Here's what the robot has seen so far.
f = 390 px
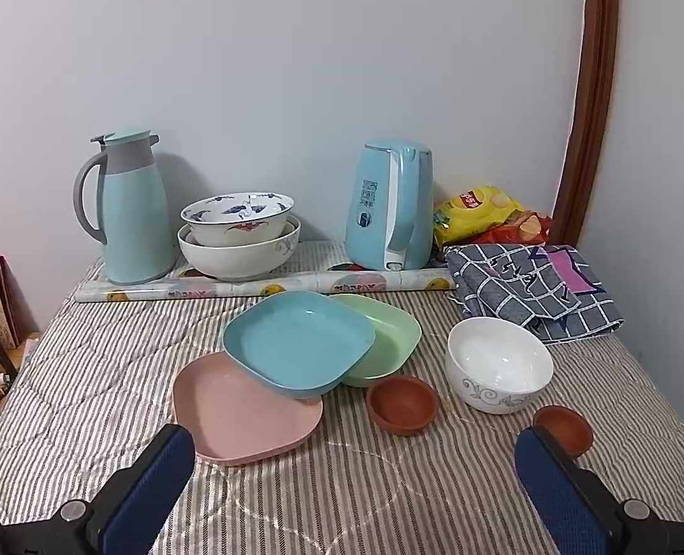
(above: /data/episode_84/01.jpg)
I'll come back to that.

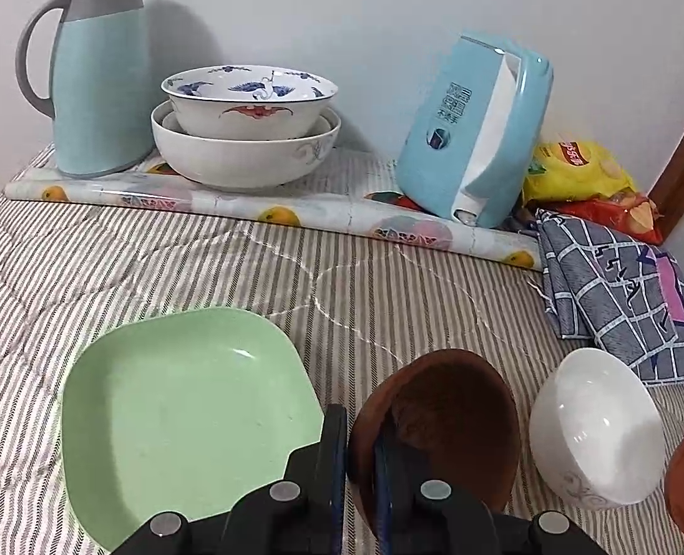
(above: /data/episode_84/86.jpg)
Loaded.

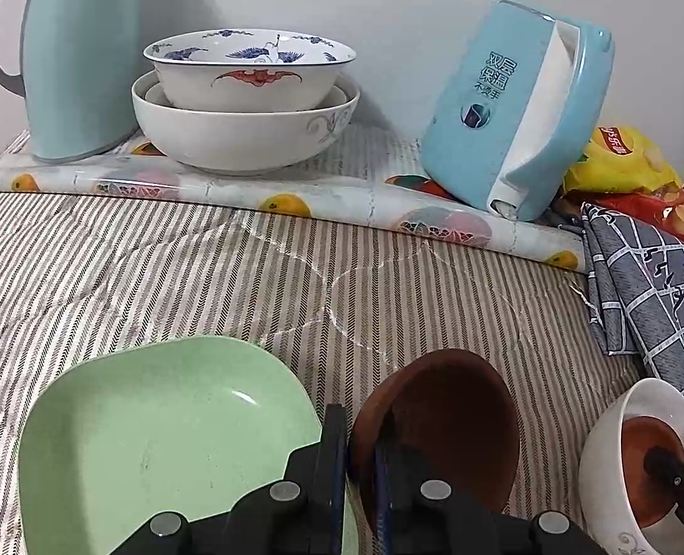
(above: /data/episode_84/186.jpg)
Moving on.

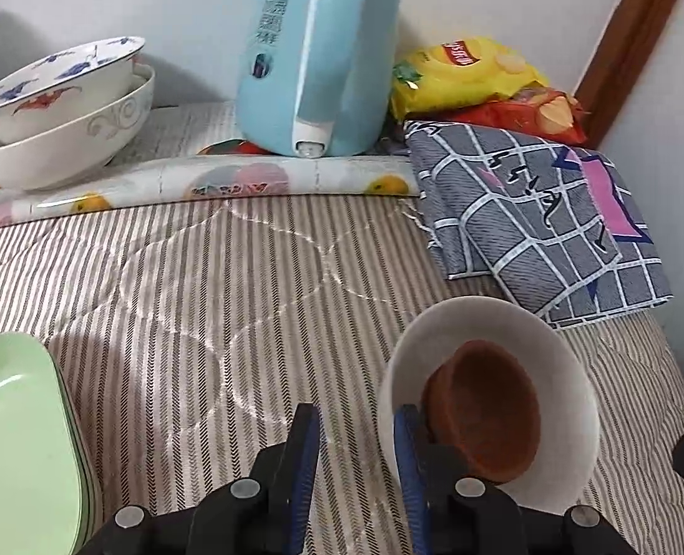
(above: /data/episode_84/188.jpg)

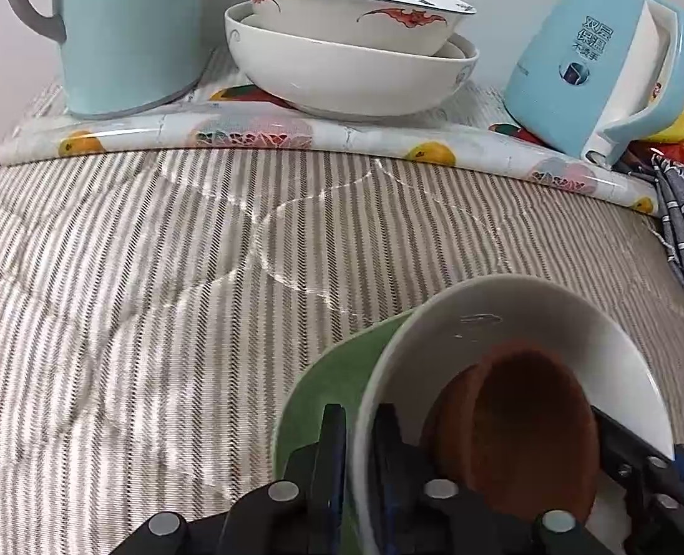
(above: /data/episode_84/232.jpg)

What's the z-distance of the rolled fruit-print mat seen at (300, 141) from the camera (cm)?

24.1 centimetres.

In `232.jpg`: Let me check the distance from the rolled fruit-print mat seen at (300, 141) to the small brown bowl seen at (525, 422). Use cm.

20.8 centimetres.

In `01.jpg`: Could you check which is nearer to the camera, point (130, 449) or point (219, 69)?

Point (130, 449).

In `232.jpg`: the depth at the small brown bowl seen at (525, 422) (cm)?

11.9 centimetres.

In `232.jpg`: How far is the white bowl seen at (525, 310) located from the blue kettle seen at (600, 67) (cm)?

28.4 centimetres.

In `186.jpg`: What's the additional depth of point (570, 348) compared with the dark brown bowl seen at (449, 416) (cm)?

14.0 centimetres.

